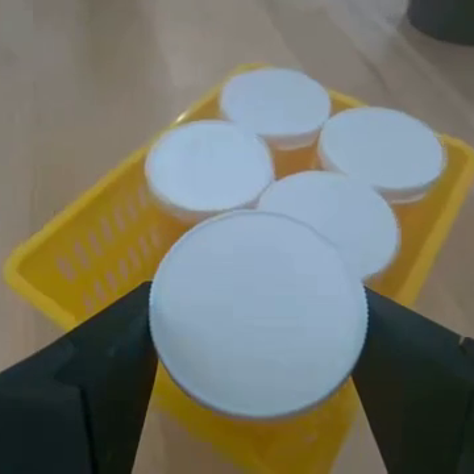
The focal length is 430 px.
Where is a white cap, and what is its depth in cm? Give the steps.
Position in the image: (260, 300)
Edge pixels: (258, 211), (258, 416)
Apparent size = 416 - 211 = 205 px
Real size ≈ 4.6 cm
Distance = focal length × real size / apparent size = 430 × 4.6 / 205 = 9.6 cm
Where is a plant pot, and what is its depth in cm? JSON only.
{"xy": [462, 21], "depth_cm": 31.5}
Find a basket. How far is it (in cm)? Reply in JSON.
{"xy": [87, 258], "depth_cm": 16.7}
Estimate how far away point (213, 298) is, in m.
0.09
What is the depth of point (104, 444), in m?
0.07
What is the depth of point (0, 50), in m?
0.32
